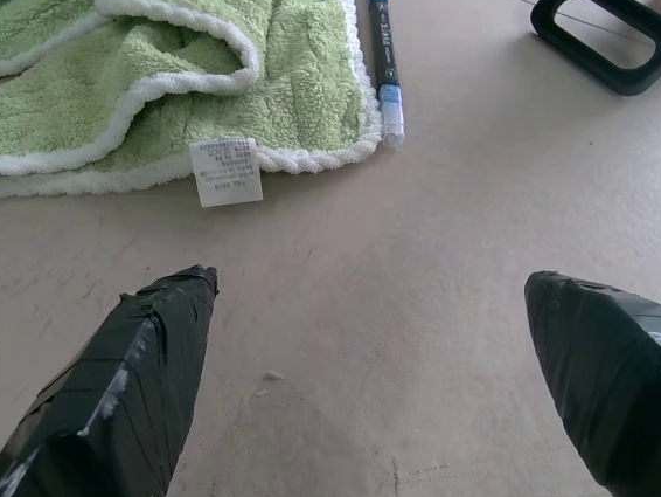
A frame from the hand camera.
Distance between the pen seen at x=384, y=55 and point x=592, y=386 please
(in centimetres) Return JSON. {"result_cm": 18.9}
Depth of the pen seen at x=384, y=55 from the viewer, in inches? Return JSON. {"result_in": 8.8}
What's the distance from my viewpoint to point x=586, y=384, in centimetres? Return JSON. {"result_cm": 7.6}
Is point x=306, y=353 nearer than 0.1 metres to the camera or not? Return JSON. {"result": false}
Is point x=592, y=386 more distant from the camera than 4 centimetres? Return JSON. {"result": true}
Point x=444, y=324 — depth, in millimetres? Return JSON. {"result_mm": 153}
